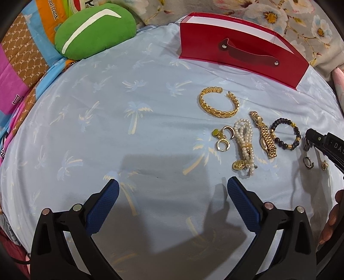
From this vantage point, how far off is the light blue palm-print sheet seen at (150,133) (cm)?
Around 15.3 cm.

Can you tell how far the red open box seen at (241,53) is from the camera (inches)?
Close to 7.5 in.

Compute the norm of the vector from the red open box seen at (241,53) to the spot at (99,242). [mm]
roughly 355 mm

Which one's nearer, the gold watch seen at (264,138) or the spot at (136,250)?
The spot at (136,250) is closer.

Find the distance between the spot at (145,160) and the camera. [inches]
The depth is 5.4 in.

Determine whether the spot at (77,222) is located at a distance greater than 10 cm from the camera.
No.

